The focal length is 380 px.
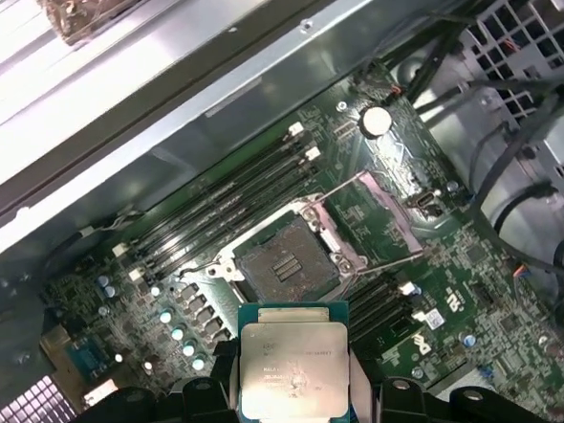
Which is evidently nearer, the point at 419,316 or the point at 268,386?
the point at 268,386

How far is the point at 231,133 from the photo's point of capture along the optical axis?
23.0 centimetres

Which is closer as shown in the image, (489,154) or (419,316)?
(419,316)

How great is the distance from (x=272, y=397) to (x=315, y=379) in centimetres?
1.8

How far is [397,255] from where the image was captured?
283 millimetres

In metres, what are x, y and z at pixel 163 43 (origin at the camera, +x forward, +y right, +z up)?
(0.297, -0.094, 0.133)

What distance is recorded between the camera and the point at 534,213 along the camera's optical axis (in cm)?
30.1

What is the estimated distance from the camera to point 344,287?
0.917 feet

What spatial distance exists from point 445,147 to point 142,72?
24.7cm

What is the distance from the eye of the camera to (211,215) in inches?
10.87

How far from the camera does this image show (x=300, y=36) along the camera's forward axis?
129mm

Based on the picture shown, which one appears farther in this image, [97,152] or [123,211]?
[123,211]

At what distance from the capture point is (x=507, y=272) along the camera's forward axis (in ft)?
0.940

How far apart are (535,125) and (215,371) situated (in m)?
0.212

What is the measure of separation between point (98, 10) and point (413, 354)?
0.356 meters

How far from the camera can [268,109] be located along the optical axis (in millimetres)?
237

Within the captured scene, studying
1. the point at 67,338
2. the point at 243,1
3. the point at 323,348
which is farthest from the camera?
the point at 243,1

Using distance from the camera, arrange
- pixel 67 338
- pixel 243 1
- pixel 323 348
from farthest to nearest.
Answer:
pixel 243 1 → pixel 67 338 → pixel 323 348

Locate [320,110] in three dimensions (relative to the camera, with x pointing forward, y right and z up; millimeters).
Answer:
(279, 28, 74)

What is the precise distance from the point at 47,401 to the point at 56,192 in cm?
17.1

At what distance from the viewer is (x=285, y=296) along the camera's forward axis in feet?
0.908

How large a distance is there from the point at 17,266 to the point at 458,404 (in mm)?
214

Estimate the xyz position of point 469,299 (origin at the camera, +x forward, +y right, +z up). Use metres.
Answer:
(0.286, 0.141, -0.066)
